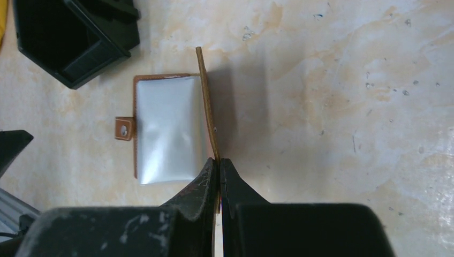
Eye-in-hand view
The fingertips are 6 centimetres off the tabletop.
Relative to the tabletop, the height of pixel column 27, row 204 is 0 centimetres.
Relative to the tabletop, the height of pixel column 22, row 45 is 8 centimetres.
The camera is 18 centimetres above the tabletop.
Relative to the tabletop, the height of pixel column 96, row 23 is 6 centimetres.
